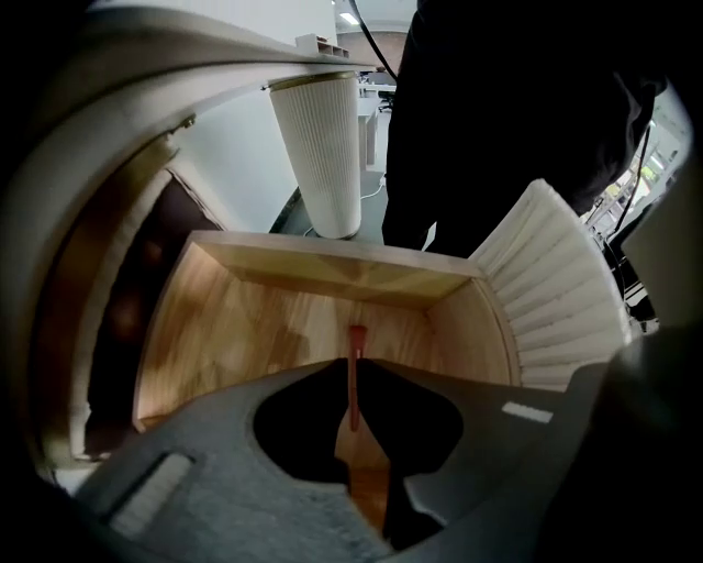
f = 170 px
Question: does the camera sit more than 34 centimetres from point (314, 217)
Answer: Yes.

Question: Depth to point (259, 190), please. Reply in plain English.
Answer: Its depth is about 83.1 centimetres.

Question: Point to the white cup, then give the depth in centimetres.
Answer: I can't answer that: there isn't a white cup in the photo.

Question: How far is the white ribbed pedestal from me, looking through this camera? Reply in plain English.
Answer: It's roughly 50.2 centimetres from the lens.

